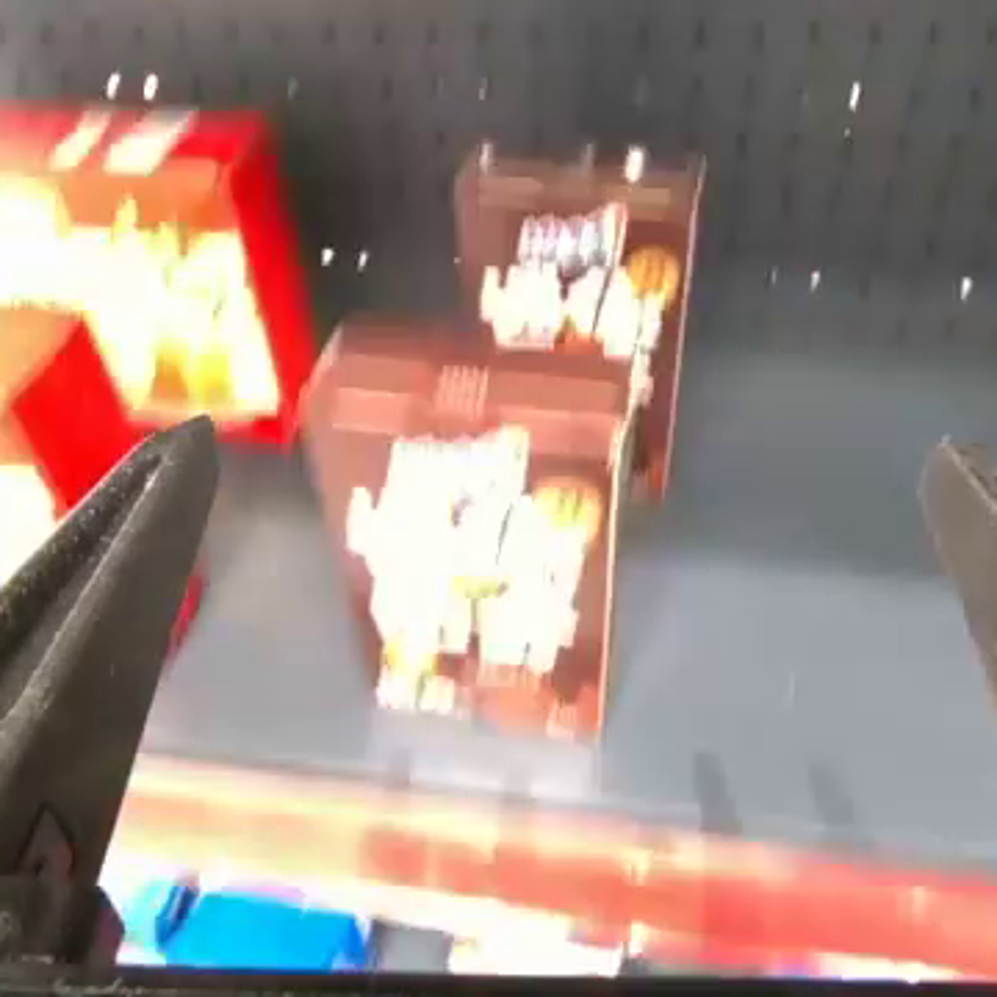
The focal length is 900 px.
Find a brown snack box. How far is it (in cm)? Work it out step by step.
Position in the image: (574, 231)
Opposite edges: (478, 305), (681, 328)
Apparent size = √((681 − 478)² + (328 − 305)²) = 204 px
True size ≈ 8.5 cm
Depth = focal length × true size ÷ apparent size = 900 × 8.5 ÷ 204 = 37.5 cm
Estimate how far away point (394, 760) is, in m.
0.346
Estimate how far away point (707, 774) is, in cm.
33.6
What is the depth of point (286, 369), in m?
0.450
